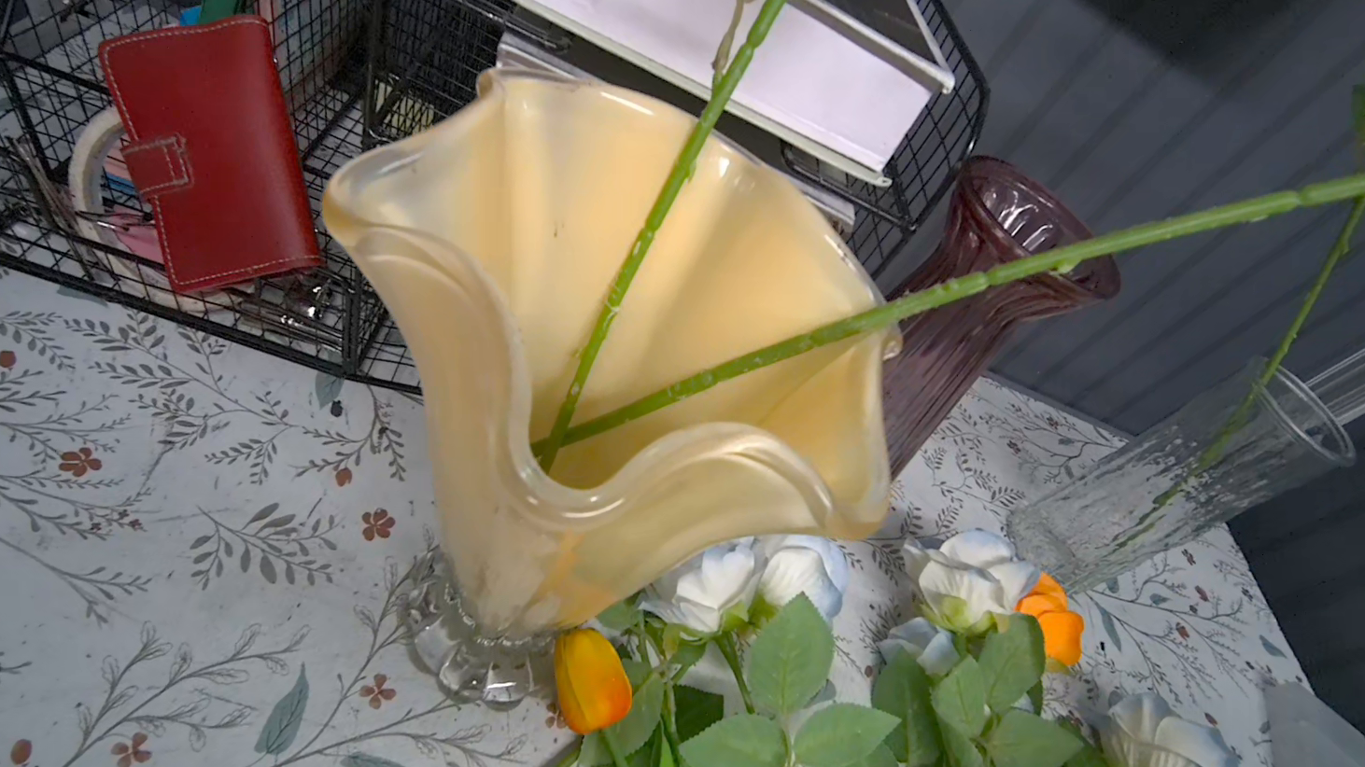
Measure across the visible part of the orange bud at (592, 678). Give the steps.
Real span ≈ 3.1 cm
Edge pixels: (558, 693), (622, 665)
Apparent span = √((622 − 558)² + (693 − 665)²) = 70 px
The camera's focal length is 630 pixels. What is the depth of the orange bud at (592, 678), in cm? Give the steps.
Distance from the camera = focal length × real span ÷ apparent span = 630 × 3.1 ÷ 70 = 27.9 cm
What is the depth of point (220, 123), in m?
0.28
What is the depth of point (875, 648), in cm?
41.2
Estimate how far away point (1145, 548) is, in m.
0.46
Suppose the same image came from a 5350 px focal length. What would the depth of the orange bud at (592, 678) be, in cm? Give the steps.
Distance from the camera = focal length × real span ÷ apparent span = 5350 × 3.1 ÷ 70 = 236.9 cm
